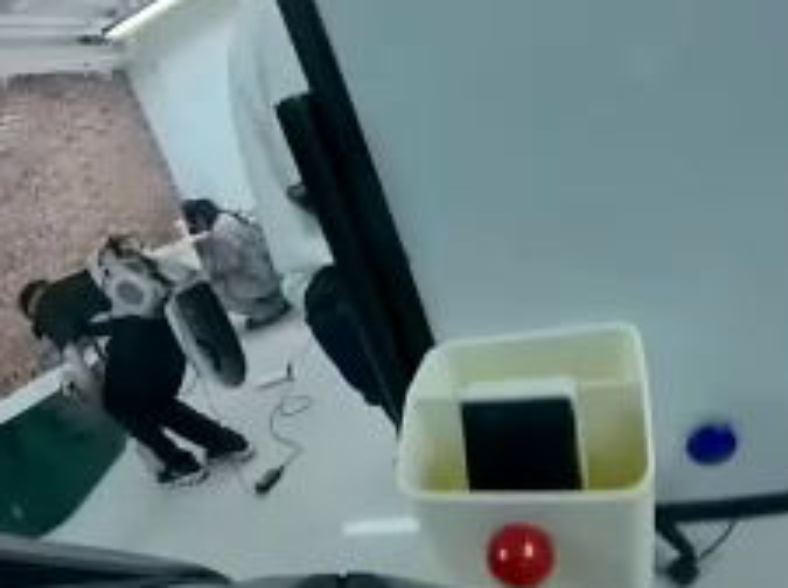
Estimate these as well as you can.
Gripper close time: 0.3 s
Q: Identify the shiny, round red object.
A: A red magnet or knob
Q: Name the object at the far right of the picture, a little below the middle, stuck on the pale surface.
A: A round blue magnet
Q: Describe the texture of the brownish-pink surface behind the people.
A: Speckled and mottled
Q: I'm curious how wide the eraser located at (523, 439) is. No need to be exact.
A: 5 cm
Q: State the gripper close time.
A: The gripper close time is 0.3 s.
